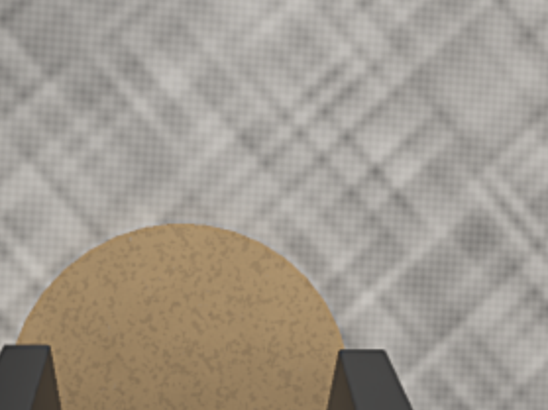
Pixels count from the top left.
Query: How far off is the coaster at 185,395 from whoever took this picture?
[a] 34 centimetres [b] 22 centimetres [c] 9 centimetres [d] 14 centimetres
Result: [d]
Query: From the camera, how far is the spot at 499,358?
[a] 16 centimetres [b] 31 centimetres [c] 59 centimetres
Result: [a]
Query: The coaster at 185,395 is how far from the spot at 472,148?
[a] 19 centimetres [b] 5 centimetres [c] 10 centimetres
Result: [c]
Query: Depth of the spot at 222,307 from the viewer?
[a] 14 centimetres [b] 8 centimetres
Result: [a]
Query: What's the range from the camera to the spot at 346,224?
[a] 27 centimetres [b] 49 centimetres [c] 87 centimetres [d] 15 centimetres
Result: [d]
